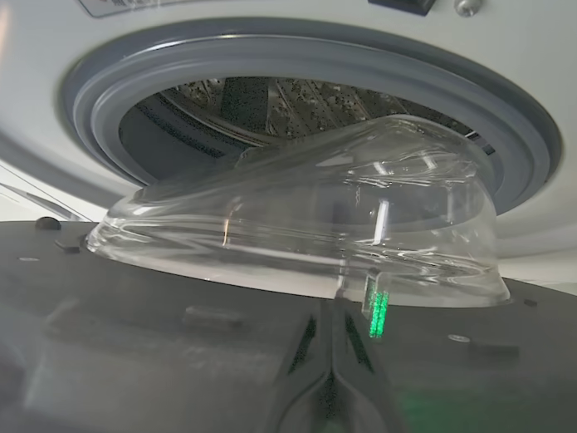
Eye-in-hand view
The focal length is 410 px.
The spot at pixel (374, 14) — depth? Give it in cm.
12.5 centimeters
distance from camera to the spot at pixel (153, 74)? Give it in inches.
7.0 inches
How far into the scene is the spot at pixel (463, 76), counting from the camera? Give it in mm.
148 millimeters
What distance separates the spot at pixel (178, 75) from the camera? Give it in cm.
17.6 centimeters
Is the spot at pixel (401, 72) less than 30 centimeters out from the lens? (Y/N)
Y
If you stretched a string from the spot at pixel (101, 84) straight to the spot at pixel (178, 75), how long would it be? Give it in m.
0.042 meters
